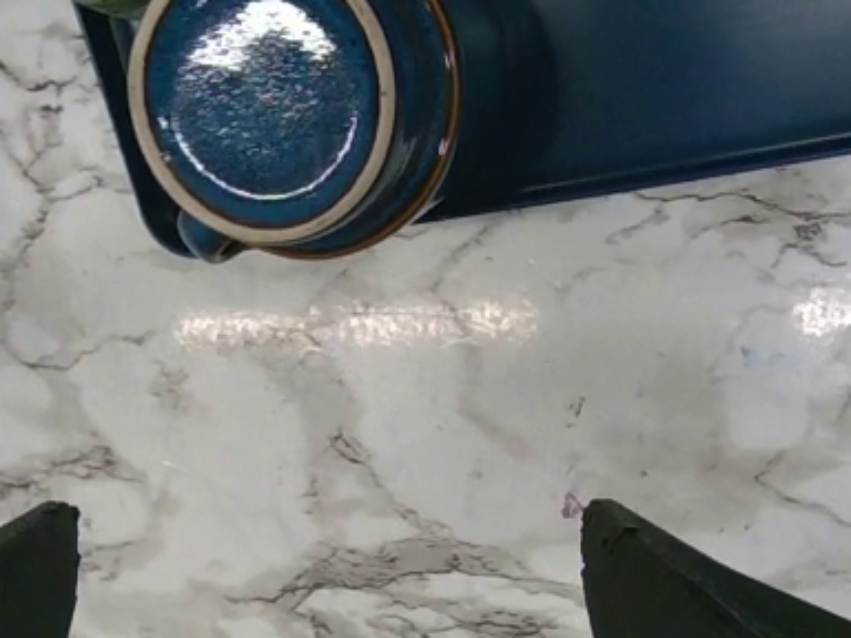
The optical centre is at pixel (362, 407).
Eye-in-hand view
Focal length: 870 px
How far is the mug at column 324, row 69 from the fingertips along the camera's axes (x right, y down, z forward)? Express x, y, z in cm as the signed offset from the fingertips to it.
[0.0, -7.6, -0.5]
